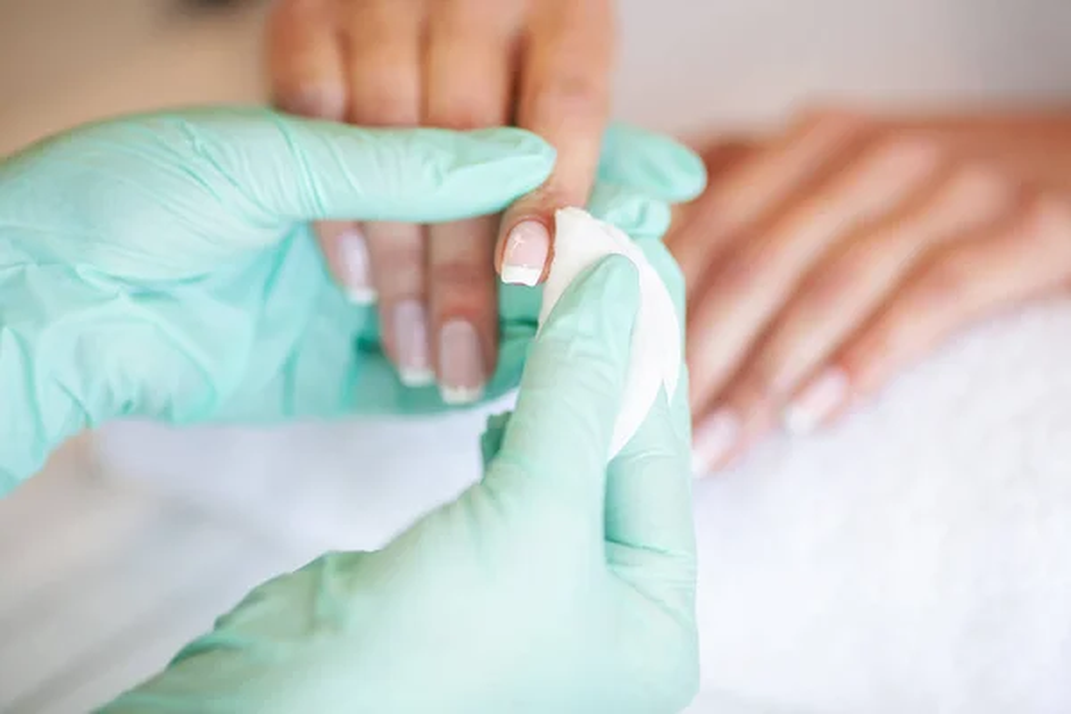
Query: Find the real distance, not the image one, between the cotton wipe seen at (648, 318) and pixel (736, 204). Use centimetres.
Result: Around 11.1 centimetres.
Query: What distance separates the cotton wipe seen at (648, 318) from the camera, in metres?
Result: Roughly 0.302 metres from the viewpoint.
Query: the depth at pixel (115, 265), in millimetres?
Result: Maybe 304 millimetres.
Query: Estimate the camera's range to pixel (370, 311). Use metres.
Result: Its depth is about 0.374 metres.
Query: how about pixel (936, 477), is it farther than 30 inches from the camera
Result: Nope
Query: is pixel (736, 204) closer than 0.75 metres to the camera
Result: Yep
